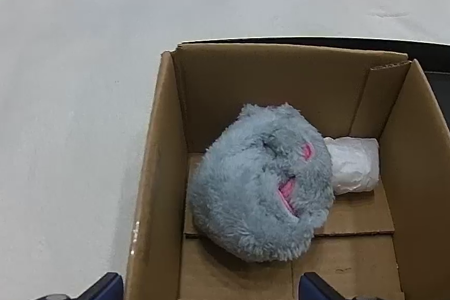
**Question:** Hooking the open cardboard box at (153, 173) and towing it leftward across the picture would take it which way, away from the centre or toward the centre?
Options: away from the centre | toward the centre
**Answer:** away from the centre

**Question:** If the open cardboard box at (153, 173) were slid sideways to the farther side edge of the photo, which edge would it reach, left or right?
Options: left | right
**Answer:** right

